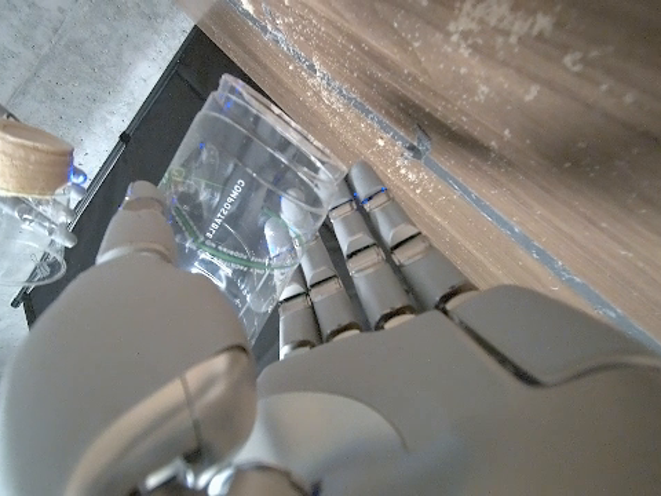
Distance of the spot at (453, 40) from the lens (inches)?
4.7in
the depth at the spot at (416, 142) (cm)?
21.3cm
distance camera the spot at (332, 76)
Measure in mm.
244mm
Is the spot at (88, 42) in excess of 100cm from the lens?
no
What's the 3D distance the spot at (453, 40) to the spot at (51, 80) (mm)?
918mm
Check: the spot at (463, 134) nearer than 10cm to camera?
no
